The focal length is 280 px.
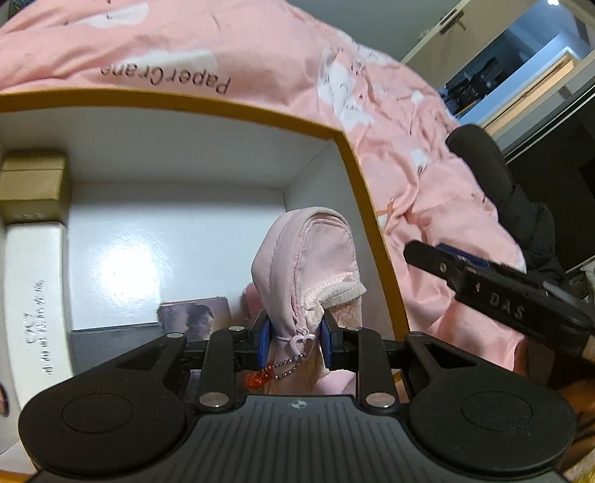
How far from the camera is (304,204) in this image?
0.968ft

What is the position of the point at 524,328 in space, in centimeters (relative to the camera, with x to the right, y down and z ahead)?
(10.9, 4.1, 9.9)

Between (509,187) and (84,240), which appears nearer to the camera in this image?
(84,240)

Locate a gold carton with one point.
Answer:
(32,190)

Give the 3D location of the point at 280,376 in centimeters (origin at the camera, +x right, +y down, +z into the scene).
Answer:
(-0.8, 6.5, 12.6)

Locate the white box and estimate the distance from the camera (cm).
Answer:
(354,174), 23.7 cm

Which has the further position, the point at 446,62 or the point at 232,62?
the point at 446,62

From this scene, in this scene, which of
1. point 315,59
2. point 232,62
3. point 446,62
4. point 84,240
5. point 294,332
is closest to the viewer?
point 294,332

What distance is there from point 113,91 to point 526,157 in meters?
2.257

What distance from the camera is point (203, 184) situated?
0.892ft

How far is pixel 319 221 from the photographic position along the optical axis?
0.140 m

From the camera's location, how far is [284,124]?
21.9 cm

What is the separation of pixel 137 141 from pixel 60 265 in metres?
0.111

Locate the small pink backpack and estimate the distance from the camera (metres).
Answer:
(309, 269), 0.136 metres

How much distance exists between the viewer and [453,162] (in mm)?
543

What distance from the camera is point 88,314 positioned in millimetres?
172

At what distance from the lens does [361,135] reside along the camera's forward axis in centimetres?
48.3

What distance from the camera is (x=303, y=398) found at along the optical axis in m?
0.061

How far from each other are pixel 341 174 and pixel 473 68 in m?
4.766

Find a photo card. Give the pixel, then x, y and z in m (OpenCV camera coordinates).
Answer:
(195, 319), at (-0.078, 0.059, 0.200)

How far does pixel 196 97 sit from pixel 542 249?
0.735 meters
